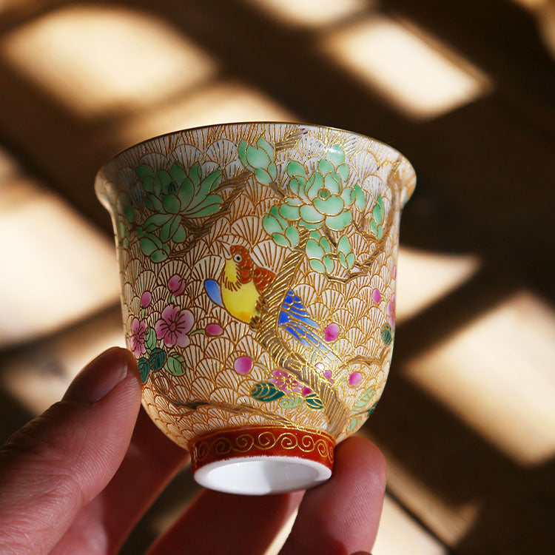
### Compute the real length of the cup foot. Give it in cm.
2.8 centimetres.

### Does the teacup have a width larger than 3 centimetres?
Yep

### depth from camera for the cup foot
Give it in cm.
About 19.0 centimetres.

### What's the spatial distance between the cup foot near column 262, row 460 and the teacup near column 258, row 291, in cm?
The distance is about 3.5 centimetres.

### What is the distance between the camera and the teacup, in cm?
Roughly 18.1 centimetres from the viewpoint.

